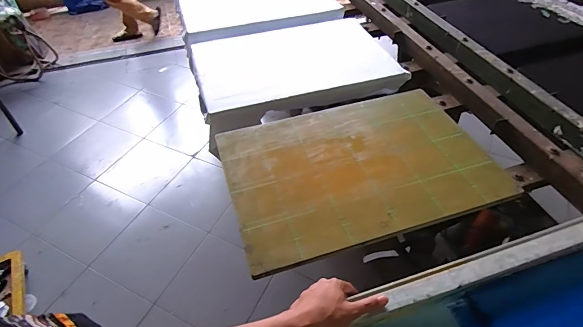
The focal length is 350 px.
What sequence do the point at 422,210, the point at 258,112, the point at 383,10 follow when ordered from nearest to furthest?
the point at 422,210 → the point at 258,112 → the point at 383,10

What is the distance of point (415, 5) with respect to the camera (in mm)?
1352

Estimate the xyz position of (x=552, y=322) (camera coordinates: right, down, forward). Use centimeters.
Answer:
(41.0, 25.0, 55.0)

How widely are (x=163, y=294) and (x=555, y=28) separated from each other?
6.544 feet

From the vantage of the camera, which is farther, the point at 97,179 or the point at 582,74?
the point at 97,179

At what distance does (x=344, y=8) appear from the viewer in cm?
148.6

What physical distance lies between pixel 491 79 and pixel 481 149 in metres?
0.345

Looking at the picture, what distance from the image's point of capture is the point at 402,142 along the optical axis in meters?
0.869

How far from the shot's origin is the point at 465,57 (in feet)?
3.717

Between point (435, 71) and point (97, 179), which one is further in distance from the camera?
point (97, 179)

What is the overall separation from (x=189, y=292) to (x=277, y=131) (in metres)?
1.133

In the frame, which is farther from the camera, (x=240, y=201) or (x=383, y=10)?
(x=383, y=10)

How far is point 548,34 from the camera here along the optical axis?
51.38 inches

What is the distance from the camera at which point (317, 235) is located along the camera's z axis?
68.0 cm

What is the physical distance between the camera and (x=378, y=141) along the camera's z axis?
871 mm

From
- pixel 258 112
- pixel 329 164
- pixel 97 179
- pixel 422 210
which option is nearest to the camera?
pixel 422 210

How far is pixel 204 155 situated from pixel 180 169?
0.646 feet

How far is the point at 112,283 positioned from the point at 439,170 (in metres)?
1.667

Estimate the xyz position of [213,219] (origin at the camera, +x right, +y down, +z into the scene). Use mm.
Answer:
(-458, 327, 2047)

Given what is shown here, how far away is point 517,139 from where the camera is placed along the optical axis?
33.32 inches

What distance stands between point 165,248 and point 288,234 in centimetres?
136.7

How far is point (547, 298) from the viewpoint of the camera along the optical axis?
0.570 m

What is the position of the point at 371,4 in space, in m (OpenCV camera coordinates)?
(0.316, -0.631, 1.385)
